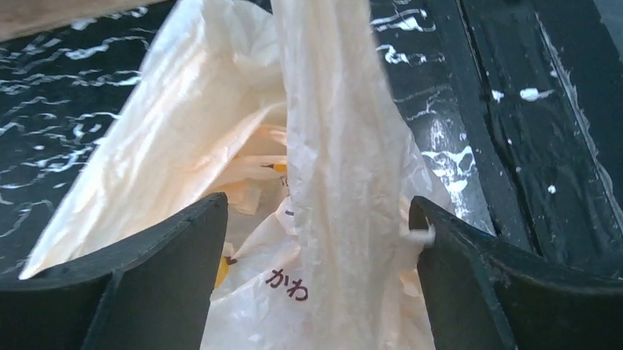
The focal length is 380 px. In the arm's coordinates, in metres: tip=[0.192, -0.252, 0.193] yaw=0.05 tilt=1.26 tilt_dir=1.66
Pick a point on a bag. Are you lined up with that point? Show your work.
Bag: pixel (286, 291)
Where the gripper would land, going straight down: (349, 260)
Error right in the picture ~ -0.024 m
Error up in the picture ~ -0.031 m
Picture right, in the arm's axes = (cos(yaw), sin(yaw)) = (cos(0.05), sin(0.05)) = (0.999, 0.050)
Picture up, in the arm's axes = (-sin(yaw), cos(yaw)) = (-0.050, 0.999)
Move = error right * picture right + error up * picture up = -0.024 * (0.999, 0.050) + (-0.031) * (-0.050, 0.999) = (-0.022, -0.032) m
New position = tip + move = (0.192, -0.252) + (-0.022, -0.032) = (0.170, -0.284) m
Length of the move = sqrt((-0.022)**2 + (-0.032)**2) = 0.039 m
Lined up (within 0.02 m)? 0.039 >= 0.02, so no
